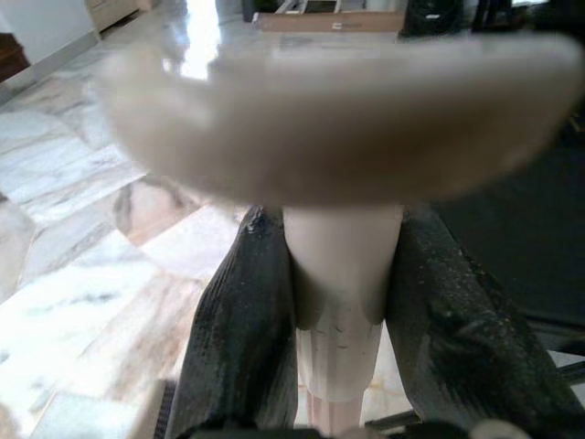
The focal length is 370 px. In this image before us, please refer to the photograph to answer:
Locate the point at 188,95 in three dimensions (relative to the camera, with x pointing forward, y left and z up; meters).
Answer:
(0.060, 0.017, 0.019)

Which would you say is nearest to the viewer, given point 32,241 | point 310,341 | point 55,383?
point 310,341

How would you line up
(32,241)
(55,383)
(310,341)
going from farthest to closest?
(32,241)
(55,383)
(310,341)

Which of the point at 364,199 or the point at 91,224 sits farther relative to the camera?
the point at 91,224

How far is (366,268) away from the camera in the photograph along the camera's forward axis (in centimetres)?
6.7

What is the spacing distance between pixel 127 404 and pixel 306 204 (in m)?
0.85

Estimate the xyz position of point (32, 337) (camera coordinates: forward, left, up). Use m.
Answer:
(0.859, 0.615, -0.291)

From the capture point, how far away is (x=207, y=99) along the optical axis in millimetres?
59

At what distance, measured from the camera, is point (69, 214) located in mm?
1161

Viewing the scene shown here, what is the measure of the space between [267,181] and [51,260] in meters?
1.18

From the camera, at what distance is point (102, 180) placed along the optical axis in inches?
50.12

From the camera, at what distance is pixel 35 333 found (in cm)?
86.6

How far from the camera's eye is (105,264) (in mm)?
1000

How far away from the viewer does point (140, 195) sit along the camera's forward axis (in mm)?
1203

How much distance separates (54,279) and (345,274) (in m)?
1.13

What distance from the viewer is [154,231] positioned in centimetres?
107.9

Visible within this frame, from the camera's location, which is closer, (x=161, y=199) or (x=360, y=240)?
(x=360, y=240)

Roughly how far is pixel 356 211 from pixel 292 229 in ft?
0.04

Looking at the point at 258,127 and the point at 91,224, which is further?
the point at 91,224

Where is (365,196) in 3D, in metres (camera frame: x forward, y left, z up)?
(0.068, -0.013, 0.003)

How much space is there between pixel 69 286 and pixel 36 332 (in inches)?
5.10

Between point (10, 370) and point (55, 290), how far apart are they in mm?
206

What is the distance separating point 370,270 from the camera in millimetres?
68
